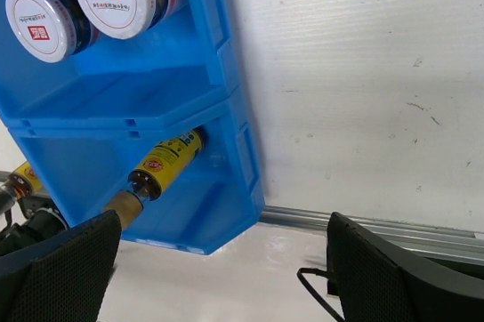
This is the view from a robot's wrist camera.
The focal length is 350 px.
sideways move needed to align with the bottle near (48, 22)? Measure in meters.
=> left: 0.146
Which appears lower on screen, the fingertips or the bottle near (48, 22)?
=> the fingertips
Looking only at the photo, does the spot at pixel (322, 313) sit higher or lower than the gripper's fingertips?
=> lower
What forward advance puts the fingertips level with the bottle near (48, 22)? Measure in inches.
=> 7.4
